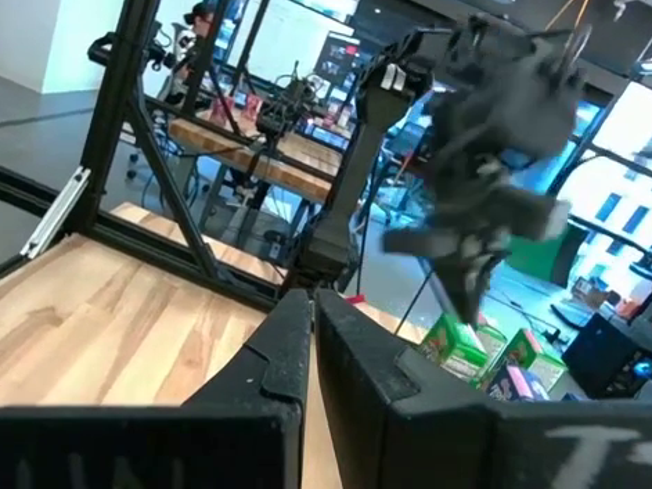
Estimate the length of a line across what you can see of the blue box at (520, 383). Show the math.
Real span: about 5.1 cm
Edges: (489, 383), (540, 383)
Span in the image = 540 - 489 = 51 px
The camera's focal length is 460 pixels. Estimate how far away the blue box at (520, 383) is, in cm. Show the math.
Distance from the camera = focal length * real span / span in the image = 460 * 5.1 / 51 = 46.0 cm
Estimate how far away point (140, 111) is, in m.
0.64
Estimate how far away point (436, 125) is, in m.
0.41
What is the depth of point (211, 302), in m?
0.69
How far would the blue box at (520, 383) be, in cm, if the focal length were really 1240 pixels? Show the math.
Distance from the camera = focal length * real span / span in the image = 1240 * 5.1 / 51 = 124.0 cm
